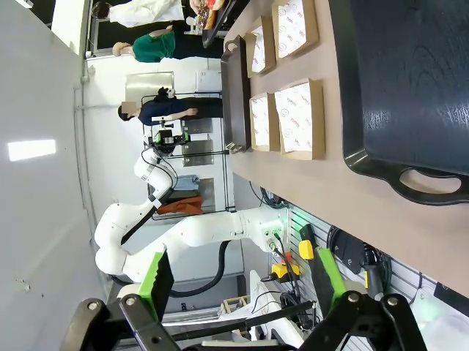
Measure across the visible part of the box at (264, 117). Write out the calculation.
True size ≈ 14.9 cm
Opposite edges: (263, 93), (266, 150)
Size in pixels = √((266 − 263)² + (150 − 93)²) = 57 px
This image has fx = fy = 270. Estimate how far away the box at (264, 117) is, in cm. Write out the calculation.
Distance = focal length × true size ÷ size in pixels = 270 × 14.9 ÷ 57 = 70.6 cm
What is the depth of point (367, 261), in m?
0.504
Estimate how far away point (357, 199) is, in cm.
38.2
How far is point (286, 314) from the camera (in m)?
0.636
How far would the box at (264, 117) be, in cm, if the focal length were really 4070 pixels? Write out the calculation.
Distance = focal length × true size ÷ size in pixels = 4070 × 14.9 ÷ 57 = 1063.9 cm
